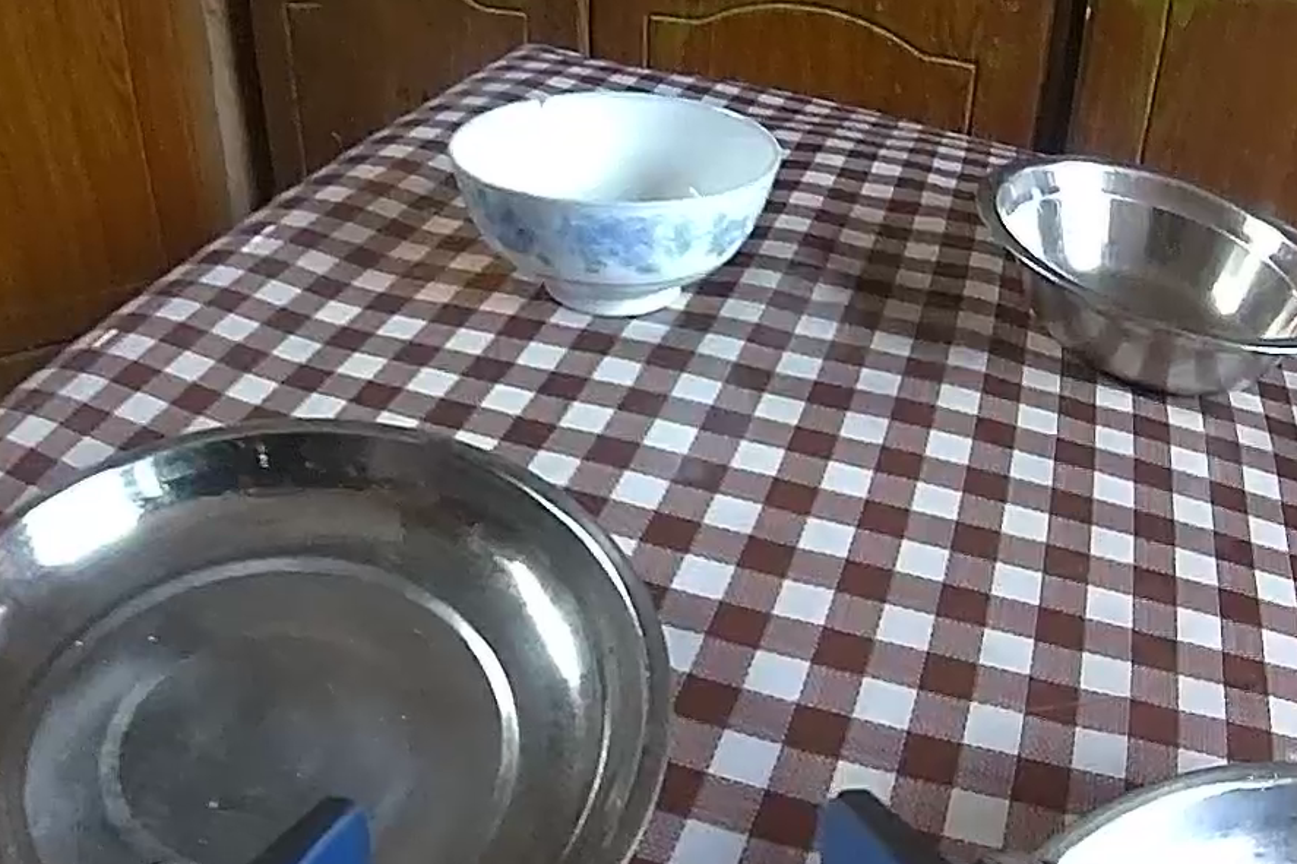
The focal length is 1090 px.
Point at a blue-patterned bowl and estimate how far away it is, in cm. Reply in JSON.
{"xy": [613, 215], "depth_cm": 36.1}
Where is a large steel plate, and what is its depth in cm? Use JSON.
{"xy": [268, 683], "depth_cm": 28.8}
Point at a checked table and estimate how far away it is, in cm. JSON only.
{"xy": [957, 553], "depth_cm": 32.5}
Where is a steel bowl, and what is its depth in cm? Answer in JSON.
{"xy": [1167, 275], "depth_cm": 43.2}
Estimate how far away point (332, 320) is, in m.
0.43
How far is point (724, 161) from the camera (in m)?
0.43
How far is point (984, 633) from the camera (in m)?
0.30
